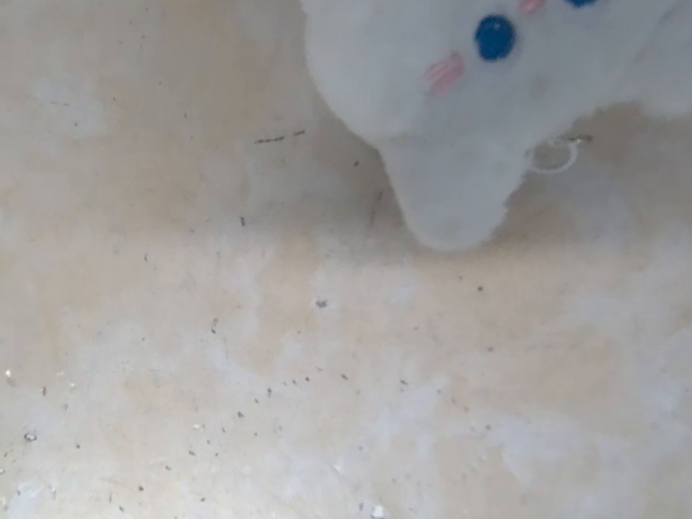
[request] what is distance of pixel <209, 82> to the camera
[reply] Roughly 154 millimeters
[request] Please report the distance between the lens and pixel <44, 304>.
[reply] Roughly 153 millimeters
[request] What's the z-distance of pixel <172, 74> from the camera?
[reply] Roughly 153 millimeters
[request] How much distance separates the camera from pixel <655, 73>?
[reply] Roughly 133 millimeters
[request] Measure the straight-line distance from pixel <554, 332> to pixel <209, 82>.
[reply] Roughly 103 millimeters
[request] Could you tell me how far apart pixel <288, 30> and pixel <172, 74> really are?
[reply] Roughly 30 millimeters
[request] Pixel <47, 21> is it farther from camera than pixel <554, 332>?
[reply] No
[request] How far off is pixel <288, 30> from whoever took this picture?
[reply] Roughly 156 millimeters
